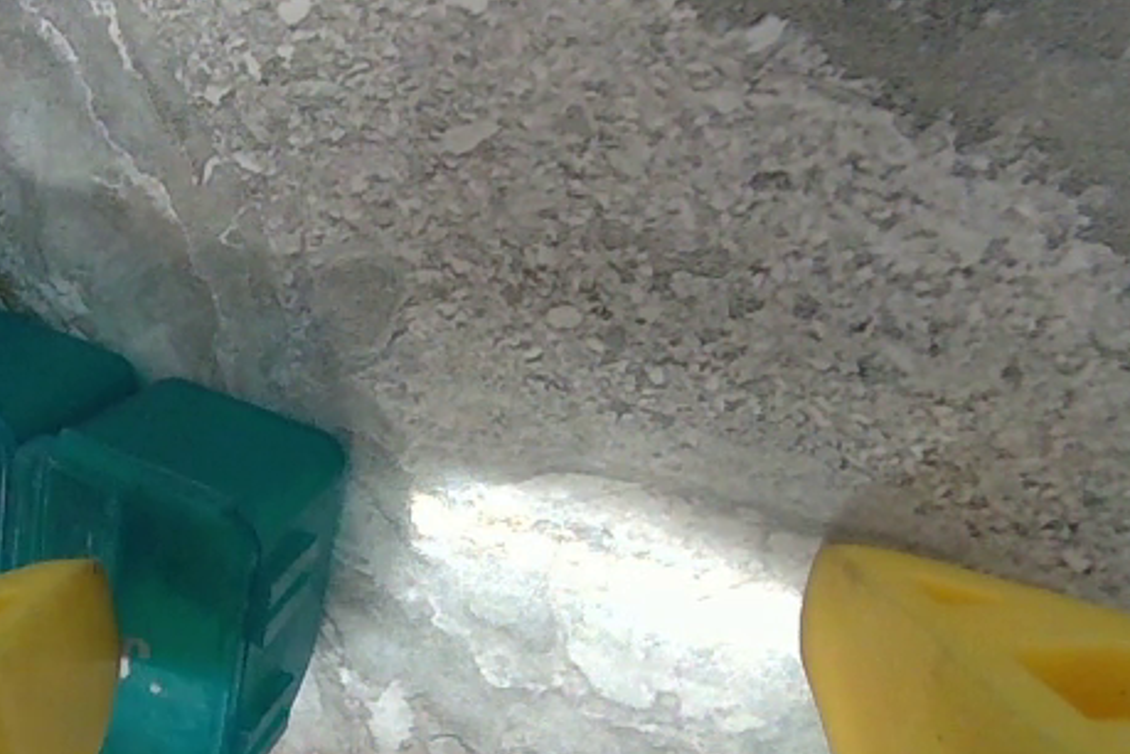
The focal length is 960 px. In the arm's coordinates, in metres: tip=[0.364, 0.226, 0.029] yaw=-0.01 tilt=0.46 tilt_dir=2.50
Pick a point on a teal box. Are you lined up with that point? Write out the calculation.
Teal box: at (205, 498)
Going straight down, the gripper lands at: (505, 538)
Offset right in the picture ≈ -0.022 m
Offset up in the picture ≈ 0.012 m
Picture right, in the arm's axes = (cos(yaw), sin(yaw)) = (cos(-0.01), sin(-0.01)) = (1.000, -0.010)
Picture up, in the arm's axes = (-sin(yaw), cos(yaw)) = (0.010, 1.000)
Move = offset right × picture right + offset up × picture up = -0.022 × (1.000, -0.010) + 0.012 × (0.010, 1.000) = (-0.022, 0.012) m
Target = tip + move = (0.364, 0.226) + (-0.022, 0.012) = (0.342, 0.238) m
Length of the move = √((-0.022)² + 0.012²) = 0.025 m
Lined up (within 0.02 m)? 0.025 ≥ 0.02, so no
